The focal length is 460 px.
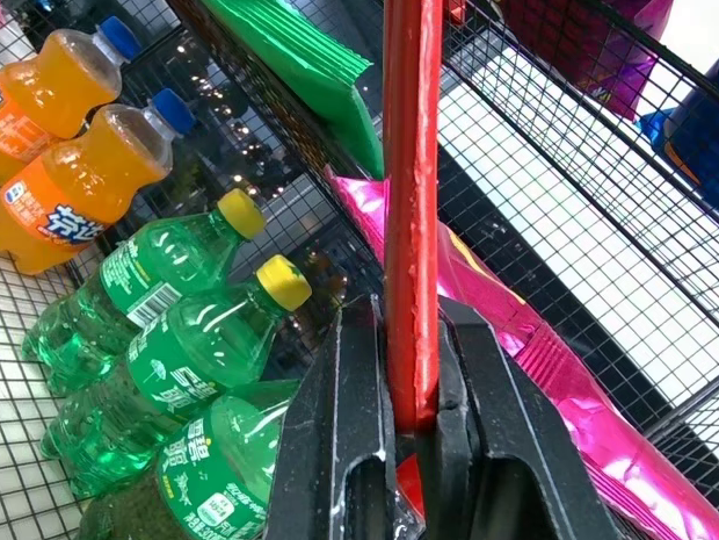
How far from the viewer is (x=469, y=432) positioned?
63 mm

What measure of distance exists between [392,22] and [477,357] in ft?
0.163

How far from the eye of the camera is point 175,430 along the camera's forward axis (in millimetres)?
236

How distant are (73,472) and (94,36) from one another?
30.2 centimetres

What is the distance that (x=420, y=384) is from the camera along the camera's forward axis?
67 millimetres

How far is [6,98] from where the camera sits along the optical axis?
30.4 cm

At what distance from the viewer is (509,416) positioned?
0.063m

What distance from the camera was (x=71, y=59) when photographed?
1.041 feet

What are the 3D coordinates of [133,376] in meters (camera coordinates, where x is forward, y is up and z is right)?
(0.228, -0.054, -0.114)

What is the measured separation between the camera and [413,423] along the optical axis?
0.223 feet

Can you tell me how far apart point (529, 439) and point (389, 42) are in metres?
0.056

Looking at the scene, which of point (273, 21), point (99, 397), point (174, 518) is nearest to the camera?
point (273, 21)

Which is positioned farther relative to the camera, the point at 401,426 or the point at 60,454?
the point at 60,454

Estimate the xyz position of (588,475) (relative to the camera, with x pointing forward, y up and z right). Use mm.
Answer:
(59, -26, 29)

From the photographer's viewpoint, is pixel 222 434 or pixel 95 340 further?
pixel 95 340

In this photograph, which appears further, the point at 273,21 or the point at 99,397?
the point at 99,397

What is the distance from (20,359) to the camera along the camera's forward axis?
0.264m

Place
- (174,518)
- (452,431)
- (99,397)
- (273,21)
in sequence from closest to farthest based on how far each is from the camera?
1. (452,431)
2. (273,21)
3. (174,518)
4. (99,397)

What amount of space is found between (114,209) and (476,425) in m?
0.307

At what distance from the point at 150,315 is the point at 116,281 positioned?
2.6cm

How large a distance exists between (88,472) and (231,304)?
0.115 meters

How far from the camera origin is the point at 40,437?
0.243m

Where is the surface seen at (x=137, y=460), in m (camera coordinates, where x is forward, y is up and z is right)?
(0.236, -0.100, -0.116)
